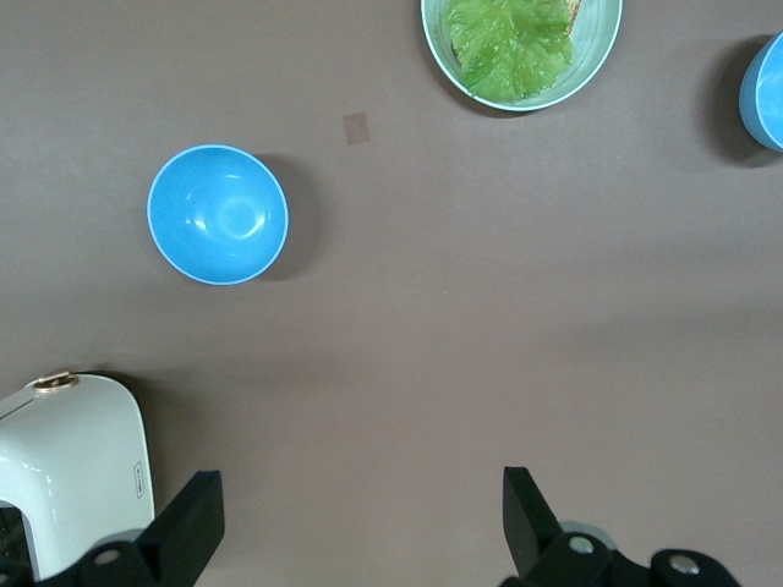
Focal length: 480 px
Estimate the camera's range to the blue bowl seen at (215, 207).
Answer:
Roughly 49.3 centimetres.
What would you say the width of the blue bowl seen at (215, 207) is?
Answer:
13.2 centimetres, roughly.
